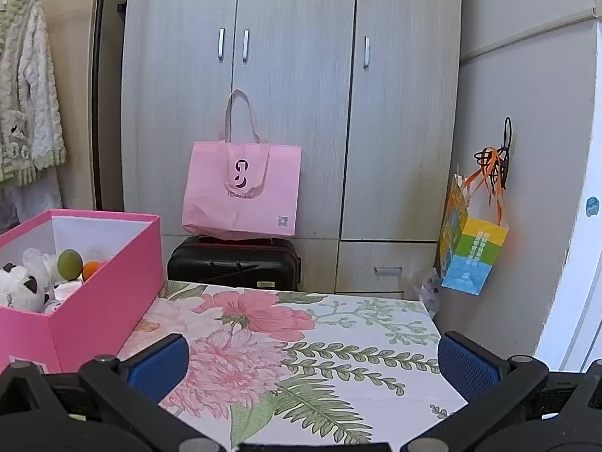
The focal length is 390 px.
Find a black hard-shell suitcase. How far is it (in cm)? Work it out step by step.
Position in the image: (232, 262)
Endpoints: (171, 256), (300, 266)
Span in pixels = √((300 − 171)² + (266 − 256)²) = 129 px
Physical span ≈ 35.6 cm
Depth = focal length × physical span / span in pixels = 390 × 35.6 / 129 = 107.6 cm
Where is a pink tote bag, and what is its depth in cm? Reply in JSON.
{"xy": [240, 192], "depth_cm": 102.7}
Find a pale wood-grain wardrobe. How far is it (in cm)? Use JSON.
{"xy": [295, 62], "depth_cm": 102.7}
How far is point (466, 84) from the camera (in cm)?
110.4
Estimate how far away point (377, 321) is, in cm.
51.4
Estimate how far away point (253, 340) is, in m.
0.451
